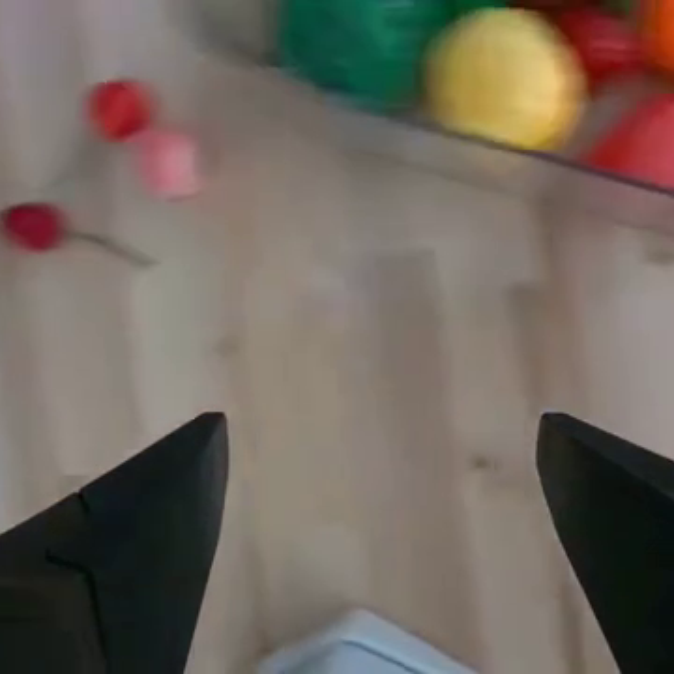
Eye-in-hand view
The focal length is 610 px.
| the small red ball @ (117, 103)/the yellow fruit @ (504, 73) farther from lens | small red ball |
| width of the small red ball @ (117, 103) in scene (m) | 0.025 |
